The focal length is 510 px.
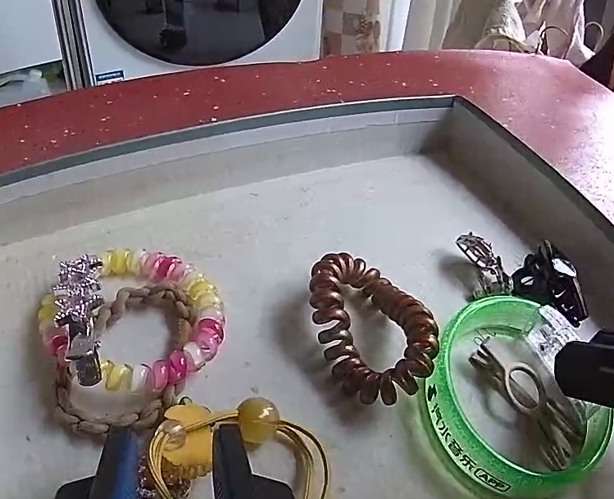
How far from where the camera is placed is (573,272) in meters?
0.198

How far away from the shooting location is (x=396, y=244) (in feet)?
0.726

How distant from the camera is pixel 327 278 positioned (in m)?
0.173

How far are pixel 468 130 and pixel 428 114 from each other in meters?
0.025

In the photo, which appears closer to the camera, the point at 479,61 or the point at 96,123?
the point at 96,123

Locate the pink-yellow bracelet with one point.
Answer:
(130, 316)

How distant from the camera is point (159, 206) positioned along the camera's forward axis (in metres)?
0.222

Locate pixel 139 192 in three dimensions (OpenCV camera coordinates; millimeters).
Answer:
(-73, -26, 214)

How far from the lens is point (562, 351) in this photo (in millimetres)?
159

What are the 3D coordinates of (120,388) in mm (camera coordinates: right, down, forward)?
(-54, 41, 138)

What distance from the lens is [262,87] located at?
1.107ft

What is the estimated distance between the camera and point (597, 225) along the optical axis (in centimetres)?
21.1

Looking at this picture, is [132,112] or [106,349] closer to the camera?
[106,349]

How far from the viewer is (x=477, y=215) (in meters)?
0.247

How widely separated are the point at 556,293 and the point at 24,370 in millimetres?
209

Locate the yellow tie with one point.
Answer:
(258, 419)

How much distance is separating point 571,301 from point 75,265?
0.650 ft

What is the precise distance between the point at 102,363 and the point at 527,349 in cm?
15.5

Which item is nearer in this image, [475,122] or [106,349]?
[106,349]
